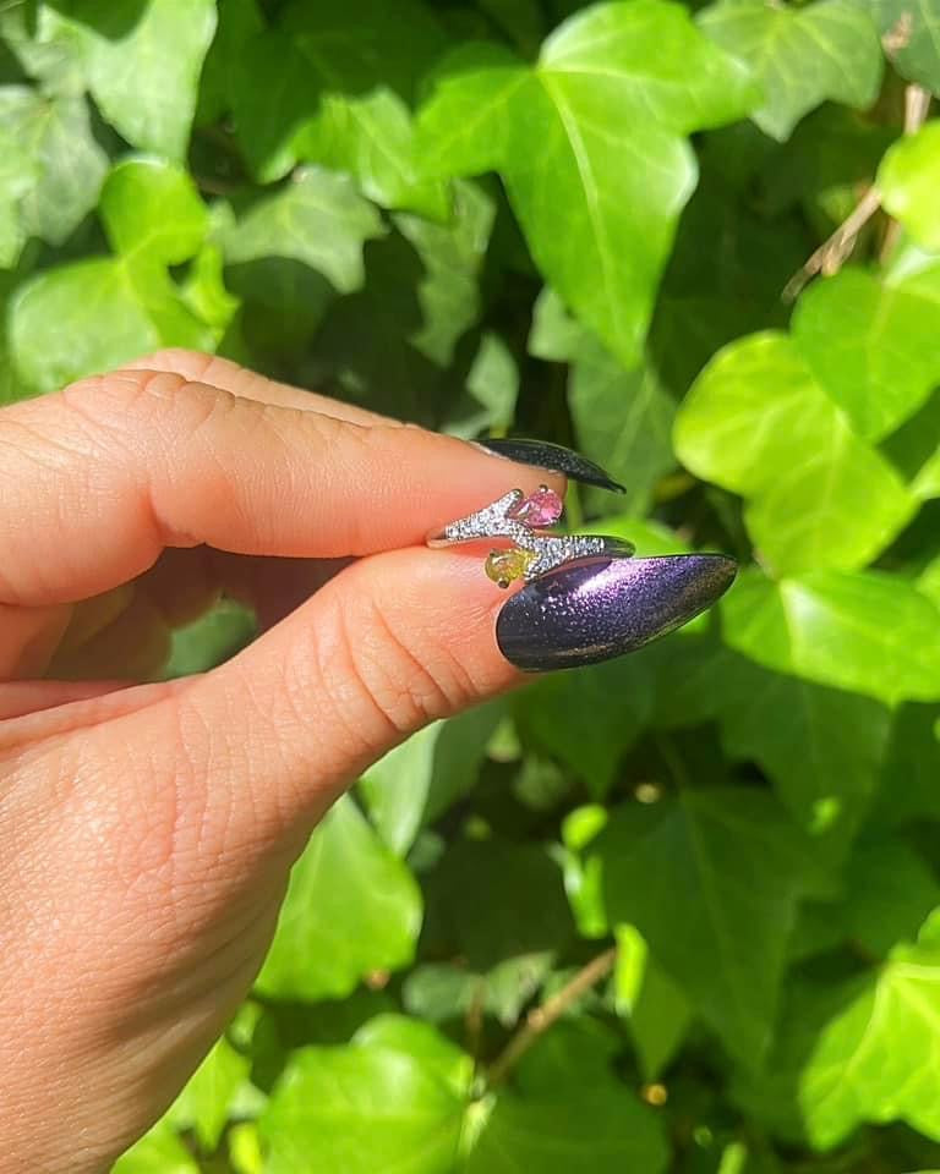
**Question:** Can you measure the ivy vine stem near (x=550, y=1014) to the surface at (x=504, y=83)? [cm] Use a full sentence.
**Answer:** The 3D distance between the ivy vine stem near (x=550, y=1014) and the surface at (x=504, y=83) comes to 17.5 cm.

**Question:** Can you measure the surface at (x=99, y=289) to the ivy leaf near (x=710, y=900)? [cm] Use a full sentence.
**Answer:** The 3D distance between the surface at (x=99, y=289) and the ivy leaf near (x=710, y=900) comes to 14.5 cm.

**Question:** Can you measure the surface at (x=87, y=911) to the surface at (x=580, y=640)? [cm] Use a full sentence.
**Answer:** The 3D distance between the surface at (x=87, y=911) and the surface at (x=580, y=640) comes to 7.4 cm.

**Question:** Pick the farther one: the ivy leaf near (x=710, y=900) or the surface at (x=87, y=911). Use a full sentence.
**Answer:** Between the ivy leaf near (x=710, y=900) and the surface at (x=87, y=911), the more distant from the lens is the ivy leaf near (x=710, y=900).

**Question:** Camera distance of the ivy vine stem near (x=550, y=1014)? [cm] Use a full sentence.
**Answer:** From where the picture was taken, the ivy vine stem near (x=550, y=1014) is about 32.6 cm away.

